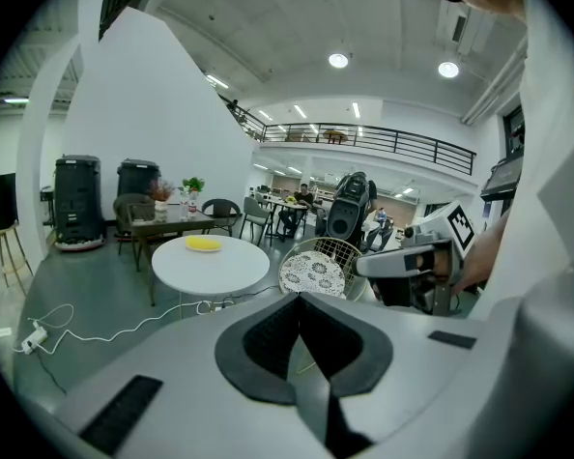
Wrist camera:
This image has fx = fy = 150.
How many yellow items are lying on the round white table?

Just one

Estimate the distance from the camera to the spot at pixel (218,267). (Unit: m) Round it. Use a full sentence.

In this image, the depth of the spot at pixel (218,267) is roughly 0.5 meters.

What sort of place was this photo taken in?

It's a large indoor workspace with white walls, a grey floor and a railed upper level.

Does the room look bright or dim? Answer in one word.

Bright

